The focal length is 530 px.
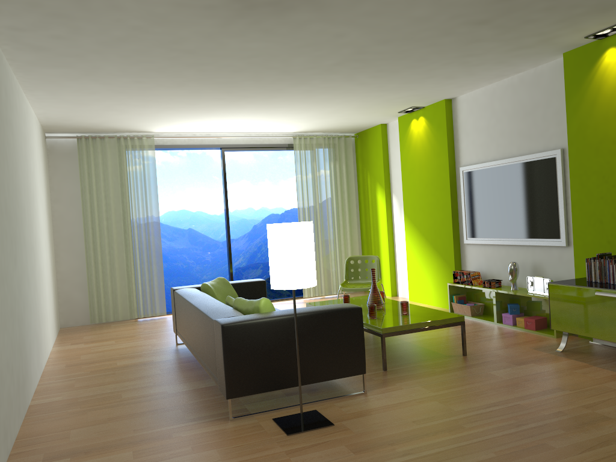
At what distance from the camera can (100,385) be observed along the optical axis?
439cm

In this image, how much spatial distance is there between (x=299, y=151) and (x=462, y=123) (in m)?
2.79

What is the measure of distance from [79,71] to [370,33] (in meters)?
2.47

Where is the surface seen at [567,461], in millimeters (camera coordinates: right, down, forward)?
(1264, 1120, 2597)

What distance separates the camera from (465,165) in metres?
6.46

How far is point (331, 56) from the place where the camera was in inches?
180

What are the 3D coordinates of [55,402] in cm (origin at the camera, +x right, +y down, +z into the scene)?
(-190, 129, 402)

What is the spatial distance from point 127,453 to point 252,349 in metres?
0.93

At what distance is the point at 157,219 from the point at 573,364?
5.58 m

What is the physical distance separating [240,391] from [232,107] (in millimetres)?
3820

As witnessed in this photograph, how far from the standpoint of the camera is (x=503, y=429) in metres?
3.02

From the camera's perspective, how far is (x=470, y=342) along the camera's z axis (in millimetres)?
5034

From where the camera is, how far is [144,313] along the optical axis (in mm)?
7568

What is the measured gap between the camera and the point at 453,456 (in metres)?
2.72

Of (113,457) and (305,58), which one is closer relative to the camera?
(113,457)

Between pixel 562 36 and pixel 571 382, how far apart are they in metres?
2.78

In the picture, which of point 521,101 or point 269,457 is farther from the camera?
point 521,101

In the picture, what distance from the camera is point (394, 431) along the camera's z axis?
3081mm

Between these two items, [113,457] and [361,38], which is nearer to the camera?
[113,457]

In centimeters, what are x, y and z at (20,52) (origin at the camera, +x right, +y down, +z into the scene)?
(-213, -133, 396)

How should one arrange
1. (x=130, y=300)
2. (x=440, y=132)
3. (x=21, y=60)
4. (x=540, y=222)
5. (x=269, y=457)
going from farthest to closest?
(x=130, y=300) → (x=440, y=132) → (x=540, y=222) → (x=21, y=60) → (x=269, y=457)

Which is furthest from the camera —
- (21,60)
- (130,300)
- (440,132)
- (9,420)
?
(130,300)

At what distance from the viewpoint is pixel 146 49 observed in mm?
4076
